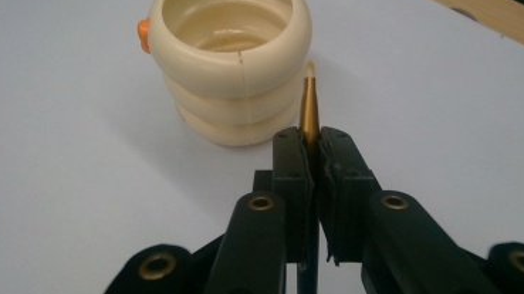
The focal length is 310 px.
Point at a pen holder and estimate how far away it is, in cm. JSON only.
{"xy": [225, 31], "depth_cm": 24.9}
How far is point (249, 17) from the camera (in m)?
0.243
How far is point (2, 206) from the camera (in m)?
0.220
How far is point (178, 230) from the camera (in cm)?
21.8
